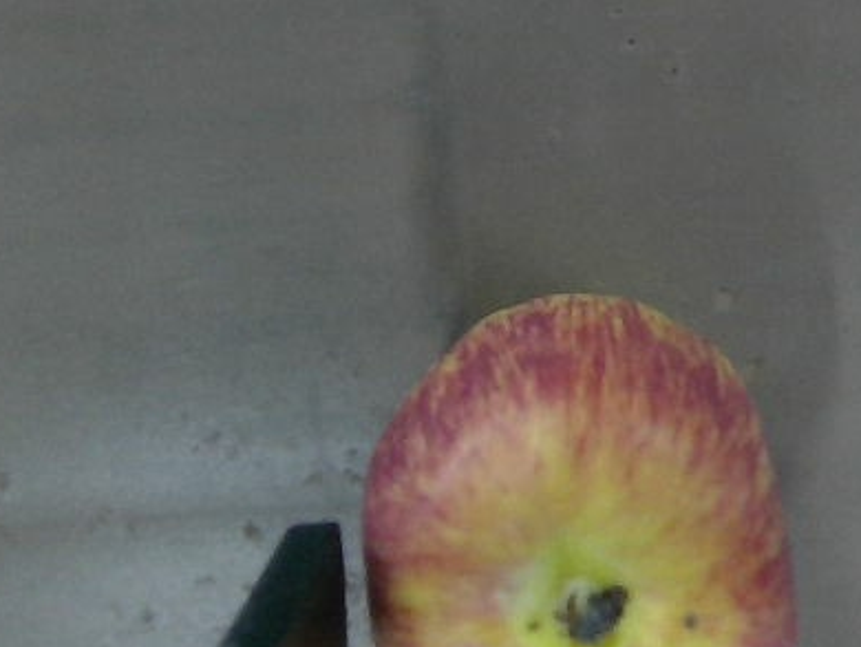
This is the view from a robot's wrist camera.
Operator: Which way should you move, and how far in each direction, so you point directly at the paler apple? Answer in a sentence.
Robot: Getting the TCP in line with the paler apple takes 1.1 cm left and 1.6 cm up.
